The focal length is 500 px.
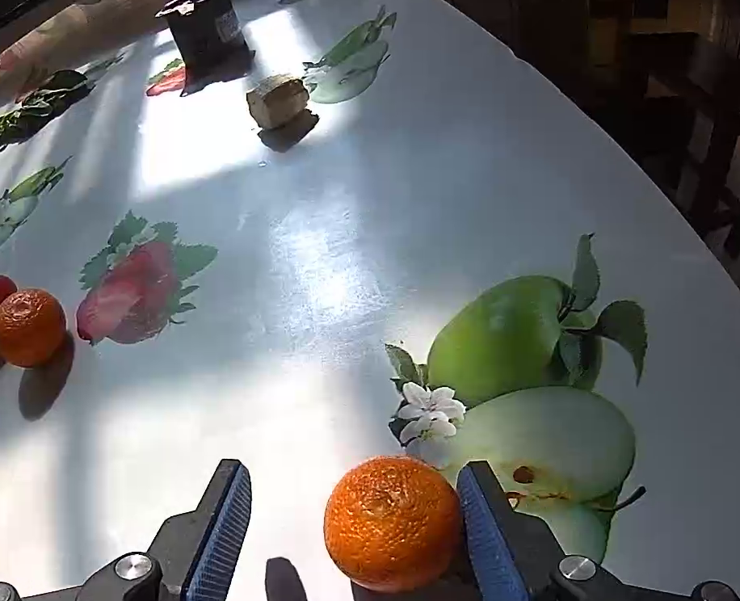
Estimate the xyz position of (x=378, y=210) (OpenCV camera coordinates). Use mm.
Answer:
(4, -36, 198)

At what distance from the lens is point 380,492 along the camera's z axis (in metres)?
0.103

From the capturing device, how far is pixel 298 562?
119 mm

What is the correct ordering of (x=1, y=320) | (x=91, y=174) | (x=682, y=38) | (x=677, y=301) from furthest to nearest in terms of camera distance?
(x=682, y=38) > (x=91, y=174) > (x=1, y=320) > (x=677, y=301)

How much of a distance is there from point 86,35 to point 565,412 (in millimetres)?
733

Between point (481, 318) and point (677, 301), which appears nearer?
point (677, 301)

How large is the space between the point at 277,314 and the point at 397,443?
6.7cm

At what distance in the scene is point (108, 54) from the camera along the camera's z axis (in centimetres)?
50.4

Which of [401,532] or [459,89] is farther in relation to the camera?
[459,89]

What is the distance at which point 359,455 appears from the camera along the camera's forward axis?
0.447 ft

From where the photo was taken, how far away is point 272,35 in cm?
37.9

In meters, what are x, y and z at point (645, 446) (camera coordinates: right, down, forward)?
(0.068, 0.034, 0.104)

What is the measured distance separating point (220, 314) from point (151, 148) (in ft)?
0.563

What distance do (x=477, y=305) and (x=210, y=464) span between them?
0.097 m

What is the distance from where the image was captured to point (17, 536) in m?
0.135

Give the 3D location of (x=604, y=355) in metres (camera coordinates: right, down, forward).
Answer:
(0.062, 0.013, 0.121)

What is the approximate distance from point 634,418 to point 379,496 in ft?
0.218

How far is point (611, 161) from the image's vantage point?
0.442 feet

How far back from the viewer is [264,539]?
0.410 ft

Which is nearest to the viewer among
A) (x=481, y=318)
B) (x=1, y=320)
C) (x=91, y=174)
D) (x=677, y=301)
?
(x=677, y=301)

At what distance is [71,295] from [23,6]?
1.321 m

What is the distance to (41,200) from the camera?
0.946 feet

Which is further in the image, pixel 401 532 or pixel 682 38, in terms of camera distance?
pixel 682 38
